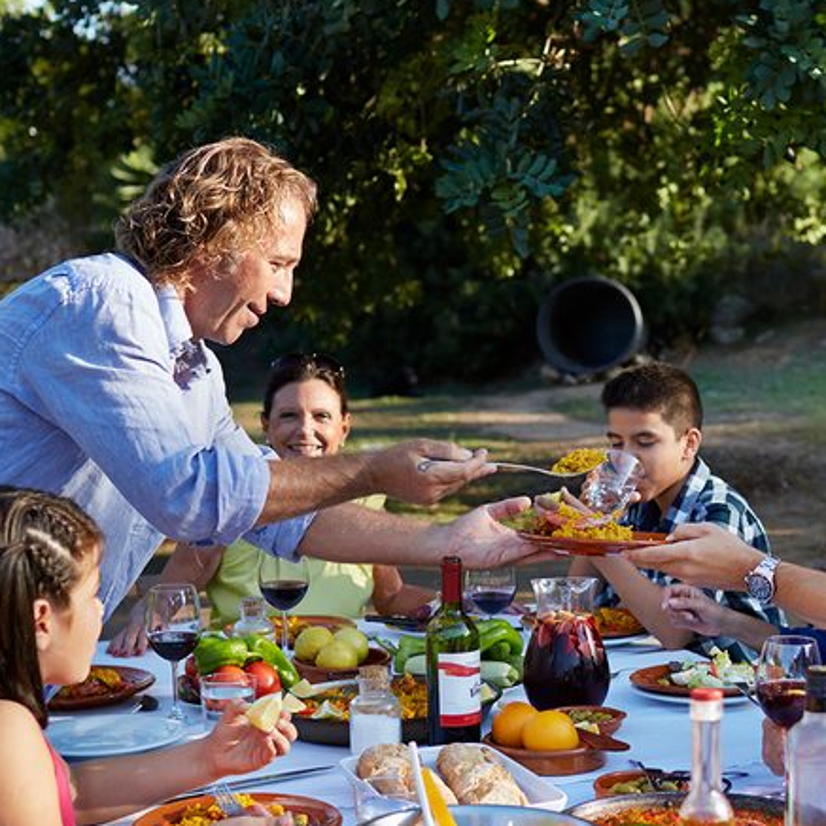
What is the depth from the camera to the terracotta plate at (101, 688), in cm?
379.9
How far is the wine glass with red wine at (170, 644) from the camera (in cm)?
363.5
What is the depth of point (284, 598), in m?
4.12
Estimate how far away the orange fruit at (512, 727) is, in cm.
326.2
